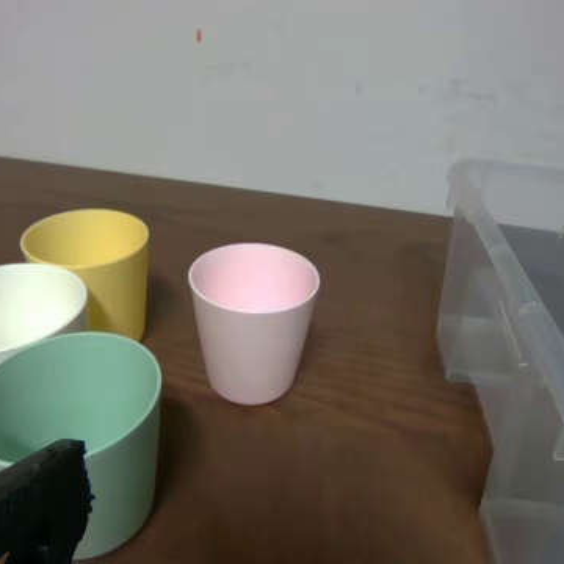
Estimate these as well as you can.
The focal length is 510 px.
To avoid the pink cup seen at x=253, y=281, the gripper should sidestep right.
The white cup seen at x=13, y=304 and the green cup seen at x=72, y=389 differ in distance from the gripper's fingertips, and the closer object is the green cup.
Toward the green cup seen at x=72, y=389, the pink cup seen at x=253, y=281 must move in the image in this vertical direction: down.
